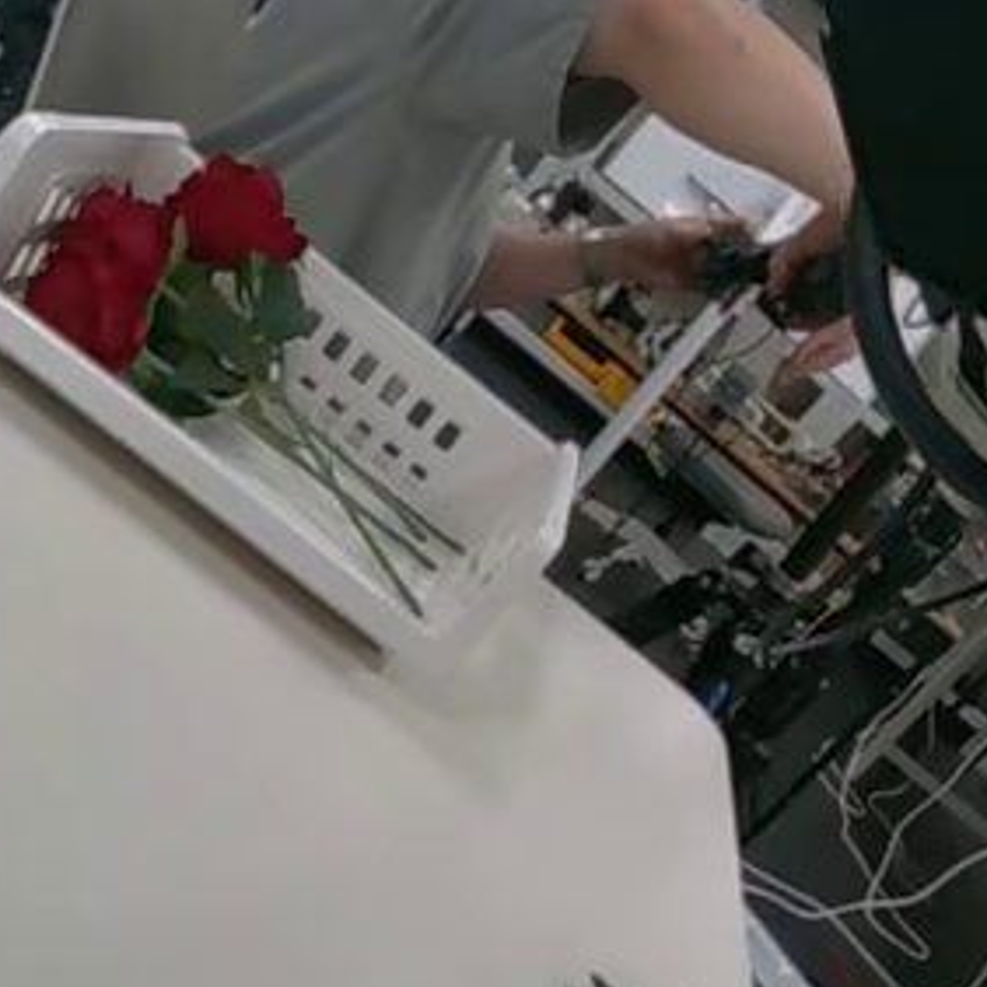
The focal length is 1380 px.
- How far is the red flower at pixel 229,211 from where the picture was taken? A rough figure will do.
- 84cm
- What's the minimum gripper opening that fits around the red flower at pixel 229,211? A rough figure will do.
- 6cm
